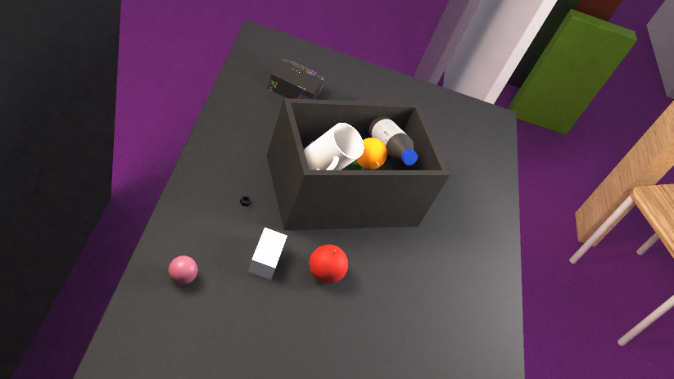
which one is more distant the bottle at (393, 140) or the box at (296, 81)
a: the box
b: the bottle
a
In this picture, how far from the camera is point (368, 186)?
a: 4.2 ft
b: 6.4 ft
a
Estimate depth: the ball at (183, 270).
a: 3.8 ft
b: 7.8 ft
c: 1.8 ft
a
